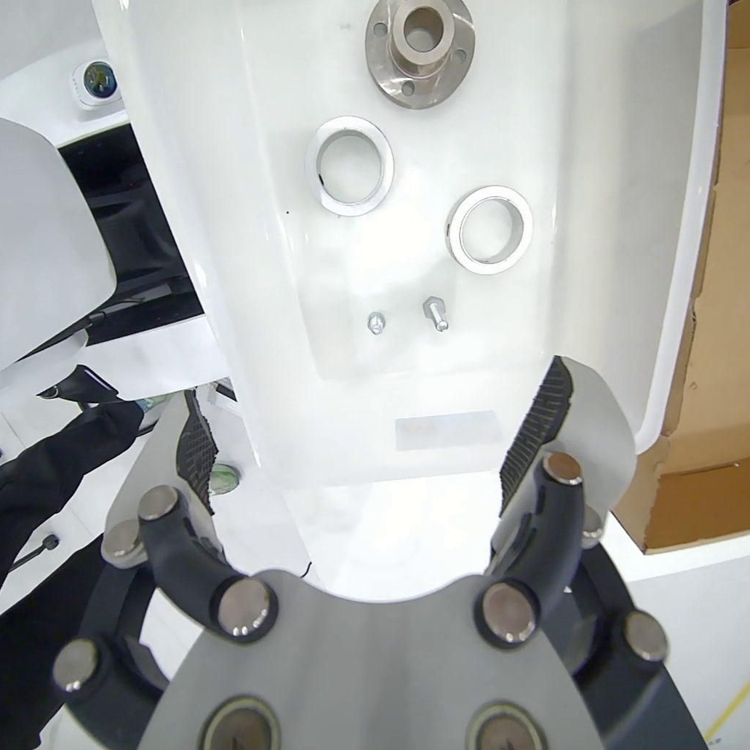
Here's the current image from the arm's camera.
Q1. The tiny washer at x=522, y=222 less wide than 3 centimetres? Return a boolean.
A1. False

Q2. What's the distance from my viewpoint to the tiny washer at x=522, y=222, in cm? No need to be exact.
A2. About 20 centimetres.

